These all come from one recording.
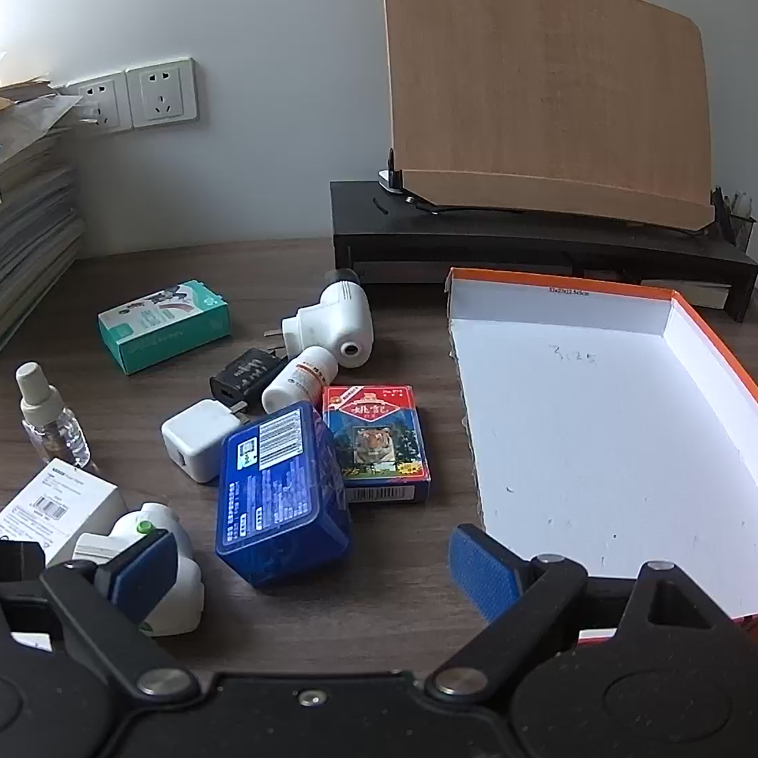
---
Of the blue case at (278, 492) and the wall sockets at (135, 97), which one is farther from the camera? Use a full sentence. Looking at the wall sockets at (135, 97) and the blue case at (278, 492), the one further back is the wall sockets.
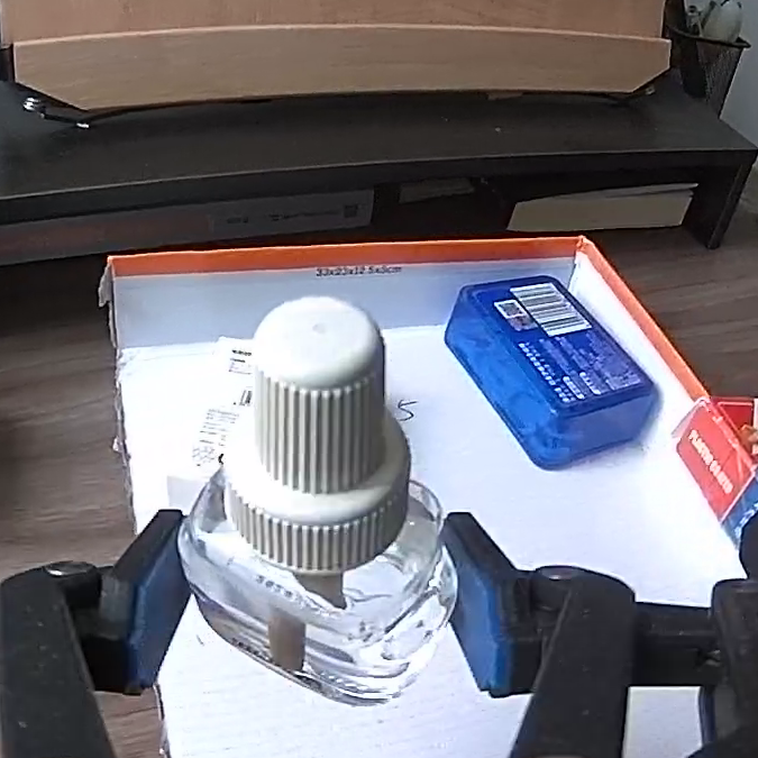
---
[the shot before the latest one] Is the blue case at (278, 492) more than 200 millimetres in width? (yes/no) No.
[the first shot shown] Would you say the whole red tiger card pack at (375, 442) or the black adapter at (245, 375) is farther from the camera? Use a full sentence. From the camera's viewpoint, the farther of the whole red tiger card pack at (375, 442) and the black adapter at (245, 375) is the black adapter.
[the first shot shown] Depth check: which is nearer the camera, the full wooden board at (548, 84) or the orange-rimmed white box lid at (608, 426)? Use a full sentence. In the depth comparison of the full wooden board at (548, 84) and the orange-rimmed white box lid at (608, 426), the closer one is the orange-rimmed white box lid.
